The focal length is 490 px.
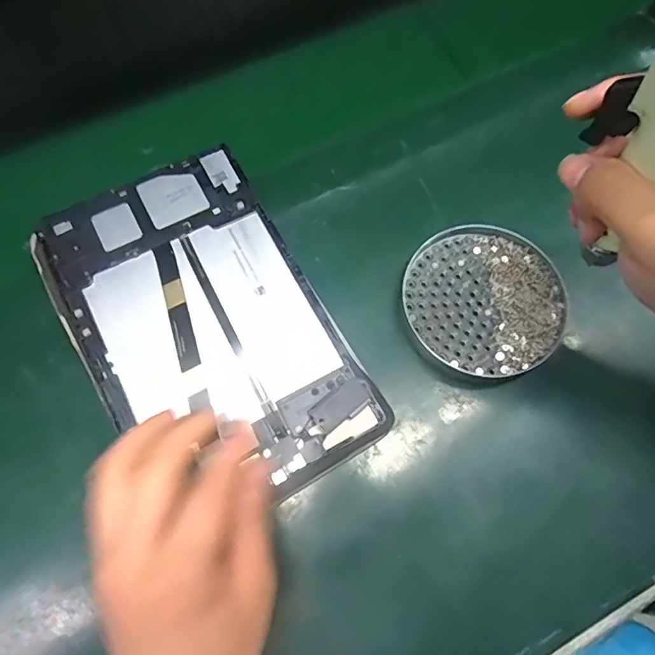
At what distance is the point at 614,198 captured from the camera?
21.9 centimetres

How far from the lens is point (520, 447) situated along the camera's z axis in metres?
0.331

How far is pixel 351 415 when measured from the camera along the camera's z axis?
309mm

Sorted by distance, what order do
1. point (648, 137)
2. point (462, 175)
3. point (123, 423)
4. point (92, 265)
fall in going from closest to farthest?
point (648, 137) < point (123, 423) < point (92, 265) < point (462, 175)

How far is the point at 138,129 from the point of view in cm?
43.0

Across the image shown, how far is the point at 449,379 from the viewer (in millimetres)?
347

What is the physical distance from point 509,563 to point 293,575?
0.137m

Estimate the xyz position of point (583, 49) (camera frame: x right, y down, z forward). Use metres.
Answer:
(0.258, -0.280, 0.498)

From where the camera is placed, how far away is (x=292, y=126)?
43.7 cm

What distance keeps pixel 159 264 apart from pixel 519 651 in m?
0.332

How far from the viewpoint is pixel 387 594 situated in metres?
0.306

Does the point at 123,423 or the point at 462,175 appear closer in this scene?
the point at 123,423

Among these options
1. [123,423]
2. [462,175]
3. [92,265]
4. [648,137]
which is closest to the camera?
[648,137]

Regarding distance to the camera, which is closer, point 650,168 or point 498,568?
point 650,168

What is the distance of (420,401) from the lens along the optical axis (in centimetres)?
34.2

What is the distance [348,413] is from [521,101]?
29.7cm

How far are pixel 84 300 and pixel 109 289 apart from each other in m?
0.017

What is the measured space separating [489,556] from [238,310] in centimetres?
22.8

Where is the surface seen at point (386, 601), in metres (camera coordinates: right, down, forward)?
(0.037, 0.169, 0.305)

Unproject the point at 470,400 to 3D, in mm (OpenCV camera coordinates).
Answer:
(99, 50, 341)

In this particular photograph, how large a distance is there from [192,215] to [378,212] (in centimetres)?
14.4

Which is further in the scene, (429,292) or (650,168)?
(429,292)

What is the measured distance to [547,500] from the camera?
32.3cm
